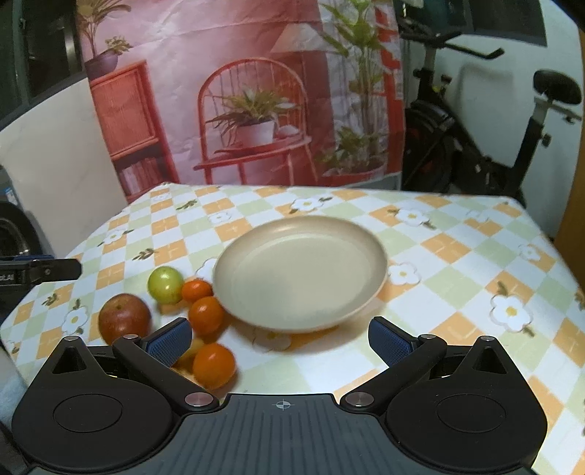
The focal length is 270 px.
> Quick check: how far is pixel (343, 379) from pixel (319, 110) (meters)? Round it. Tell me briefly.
It comes to 1.01 meters.
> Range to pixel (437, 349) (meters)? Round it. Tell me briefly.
Roughly 0.08 meters from the viewpoint.
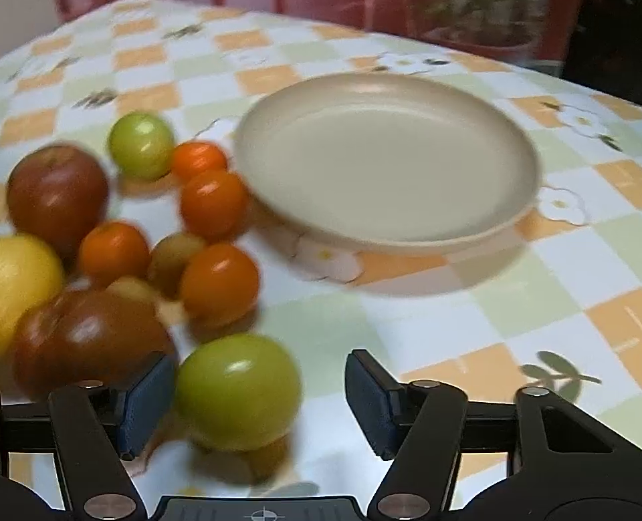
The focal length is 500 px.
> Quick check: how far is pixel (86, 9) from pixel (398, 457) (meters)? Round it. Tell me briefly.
It comes to 1.00 meters.
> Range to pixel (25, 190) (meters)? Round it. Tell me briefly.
Roughly 0.23 meters from the viewpoint.
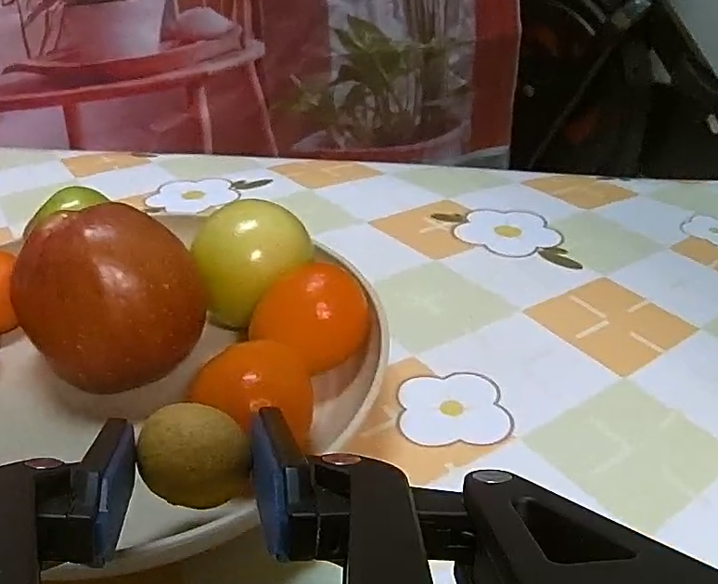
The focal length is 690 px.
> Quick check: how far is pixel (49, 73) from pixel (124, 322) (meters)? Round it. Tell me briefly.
It comes to 0.77 meters.
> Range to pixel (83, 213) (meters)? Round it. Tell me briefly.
Roughly 0.21 meters from the viewpoint.
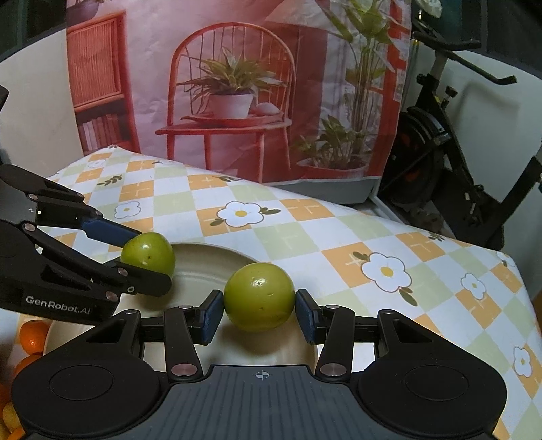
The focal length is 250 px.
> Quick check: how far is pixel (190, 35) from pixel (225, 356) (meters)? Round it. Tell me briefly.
It comes to 0.80 meters.
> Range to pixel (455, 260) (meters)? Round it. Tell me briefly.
Roughly 0.25 meters from the viewpoint.
